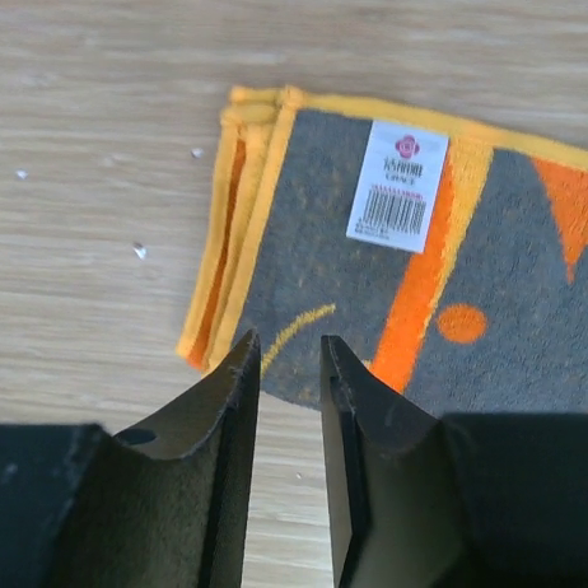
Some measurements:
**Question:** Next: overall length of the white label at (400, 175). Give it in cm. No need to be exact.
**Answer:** That's around 5 cm.

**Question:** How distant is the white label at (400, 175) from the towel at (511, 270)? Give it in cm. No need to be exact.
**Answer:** Best guess: 6 cm.

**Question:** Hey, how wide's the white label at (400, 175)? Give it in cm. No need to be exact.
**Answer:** I'd put it at 3 cm.

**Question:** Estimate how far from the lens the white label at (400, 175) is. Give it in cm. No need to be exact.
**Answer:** Maybe 20 cm.

